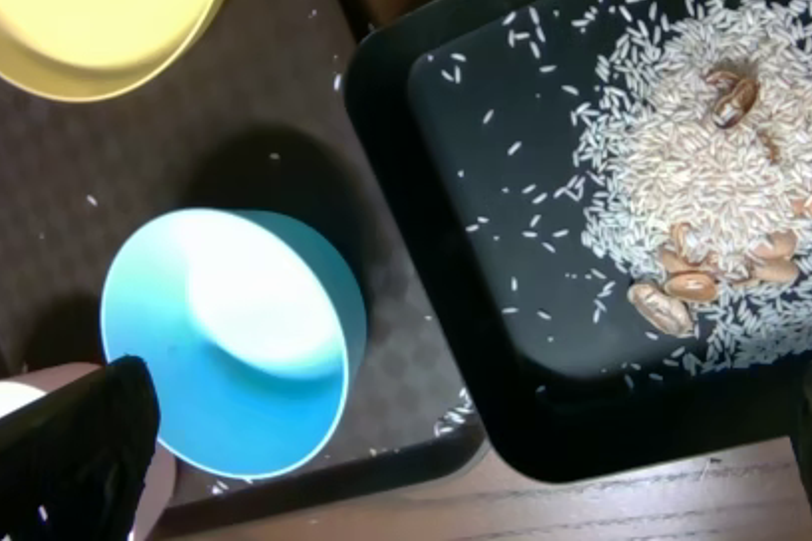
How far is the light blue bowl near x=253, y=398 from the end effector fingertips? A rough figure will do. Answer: 0.25m
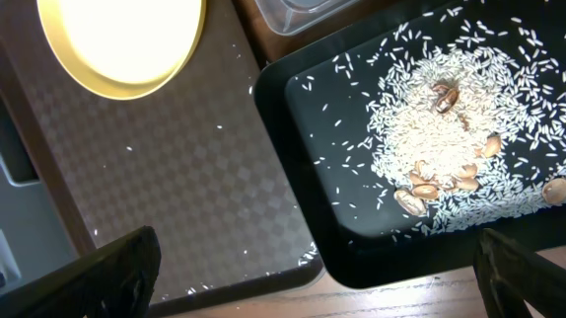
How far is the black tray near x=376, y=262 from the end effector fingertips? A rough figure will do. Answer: 0.20m
